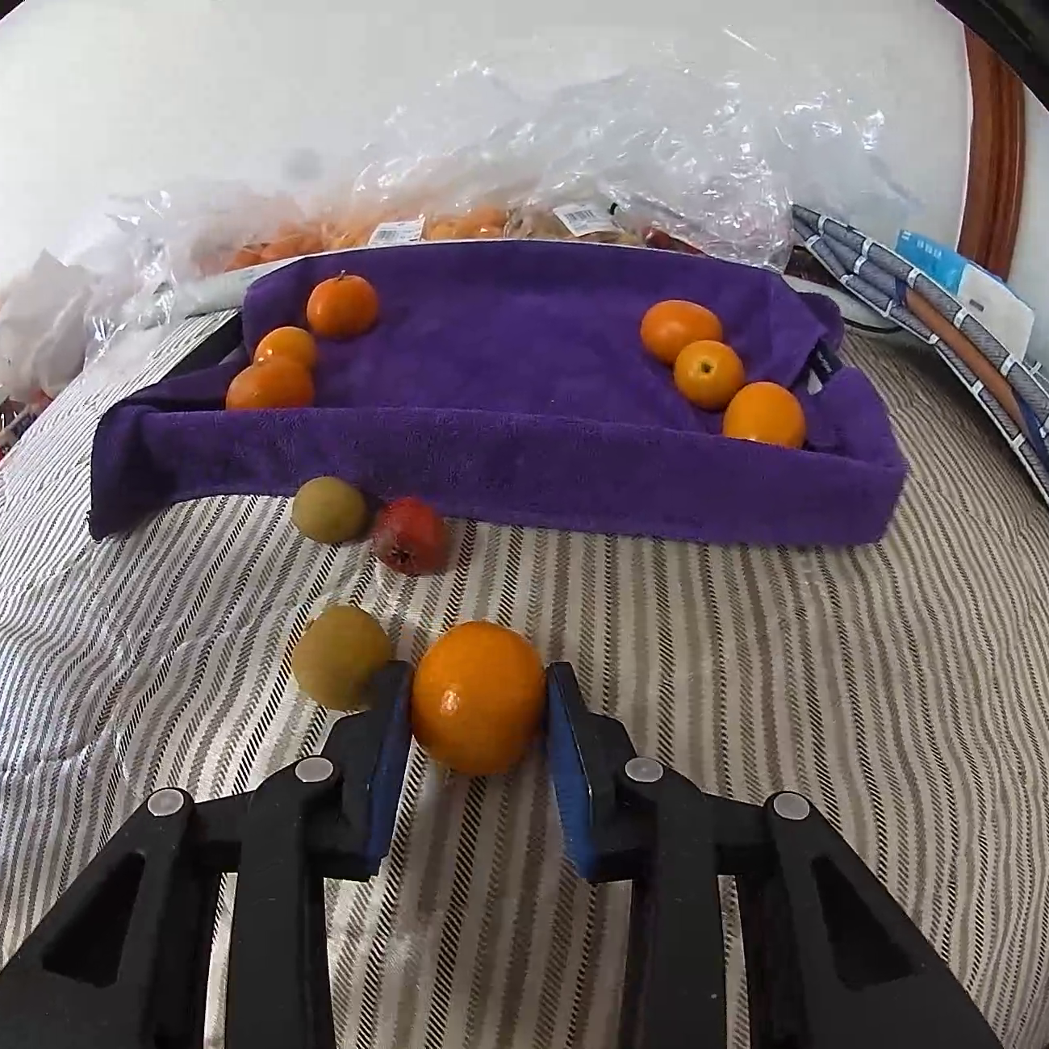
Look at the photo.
Since the striped bed cover seen at x=791, y=726 won't move, the red fruit seen at x=411, y=534 must go to the right in the image to meet it.
If the robot picked up the striped bed cover seen at x=791, y=726, it would carry it to the purple towel tray seen at x=492, y=477 by moving it to the left in the frame.
Sliding the striped bed cover seen at x=791, y=726 over to the purple towel tray seen at x=492, y=477 would move it in the image in this vertical direction: up.
